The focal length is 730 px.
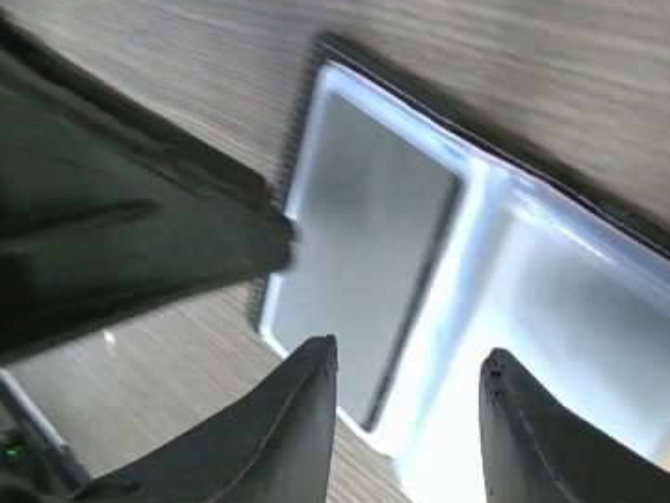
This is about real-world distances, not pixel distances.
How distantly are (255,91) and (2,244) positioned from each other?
10.7cm

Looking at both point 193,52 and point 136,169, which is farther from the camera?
point 193,52

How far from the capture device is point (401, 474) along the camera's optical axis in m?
0.20

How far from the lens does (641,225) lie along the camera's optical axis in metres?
0.15

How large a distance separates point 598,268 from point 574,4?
5.6 centimetres

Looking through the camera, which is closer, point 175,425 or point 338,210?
point 338,210

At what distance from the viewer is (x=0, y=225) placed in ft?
0.52

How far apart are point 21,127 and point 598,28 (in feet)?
0.39

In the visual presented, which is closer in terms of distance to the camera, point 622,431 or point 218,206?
point 622,431

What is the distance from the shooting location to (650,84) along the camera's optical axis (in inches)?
5.52

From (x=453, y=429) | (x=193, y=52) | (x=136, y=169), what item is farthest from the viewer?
(x=193, y=52)

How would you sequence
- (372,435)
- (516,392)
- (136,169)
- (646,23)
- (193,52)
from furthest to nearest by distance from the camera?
(193,52), (372,435), (136,169), (646,23), (516,392)

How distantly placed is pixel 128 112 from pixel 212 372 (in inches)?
5.59

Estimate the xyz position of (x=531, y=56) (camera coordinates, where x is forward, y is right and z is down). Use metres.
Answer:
(0.160, 0.044, -0.044)

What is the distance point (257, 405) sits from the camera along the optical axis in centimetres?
10.6

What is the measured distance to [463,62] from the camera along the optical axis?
0.17 m

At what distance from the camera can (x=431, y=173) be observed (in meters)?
0.18

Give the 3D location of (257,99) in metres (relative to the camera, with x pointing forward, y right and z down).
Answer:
(0.241, -0.025, -0.049)

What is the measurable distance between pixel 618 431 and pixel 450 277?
0.05m

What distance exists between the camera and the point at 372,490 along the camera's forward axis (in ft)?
0.76

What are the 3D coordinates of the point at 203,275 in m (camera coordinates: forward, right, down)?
(0.177, -0.031, 0.006)

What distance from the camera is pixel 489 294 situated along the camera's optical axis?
16.8 centimetres

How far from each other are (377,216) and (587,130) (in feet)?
0.22
